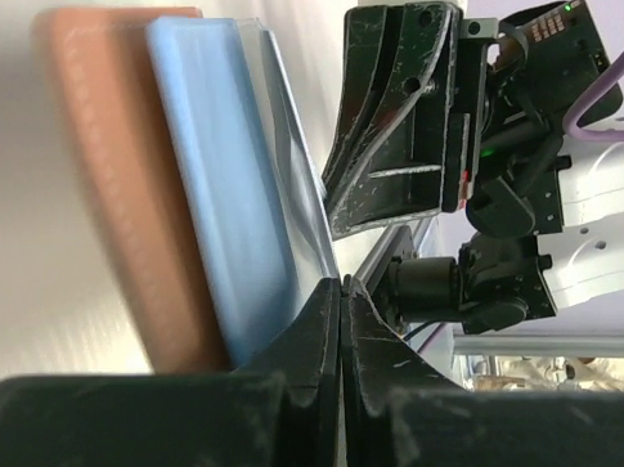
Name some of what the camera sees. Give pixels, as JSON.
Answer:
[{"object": "clear sleeve", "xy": [297, 160]}]

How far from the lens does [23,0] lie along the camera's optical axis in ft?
0.507

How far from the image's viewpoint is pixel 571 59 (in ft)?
0.911

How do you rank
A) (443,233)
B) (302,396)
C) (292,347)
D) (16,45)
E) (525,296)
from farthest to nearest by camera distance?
(443,233) → (525,296) → (16,45) → (292,347) → (302,396)

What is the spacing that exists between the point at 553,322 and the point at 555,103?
1.999 ft

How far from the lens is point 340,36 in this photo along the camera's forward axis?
1.371ft

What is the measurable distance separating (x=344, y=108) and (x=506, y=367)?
100.3 cm

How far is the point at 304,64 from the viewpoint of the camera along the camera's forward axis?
1.138ft

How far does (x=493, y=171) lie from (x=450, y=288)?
0.148 metres

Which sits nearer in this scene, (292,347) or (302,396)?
(302,396)

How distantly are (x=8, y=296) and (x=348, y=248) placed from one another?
0.945 feet

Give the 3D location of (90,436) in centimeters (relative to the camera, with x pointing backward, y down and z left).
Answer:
(-3.3, 1.3, 1.4)

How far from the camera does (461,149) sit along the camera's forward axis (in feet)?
0.806

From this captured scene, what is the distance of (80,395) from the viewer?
3.5 centimetres

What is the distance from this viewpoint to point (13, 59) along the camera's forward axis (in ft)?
0.494

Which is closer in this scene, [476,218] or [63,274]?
[63,274]

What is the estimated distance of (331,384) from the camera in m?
0.075

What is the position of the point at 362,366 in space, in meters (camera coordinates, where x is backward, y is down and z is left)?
(-0.082, 0.022, -0.008)
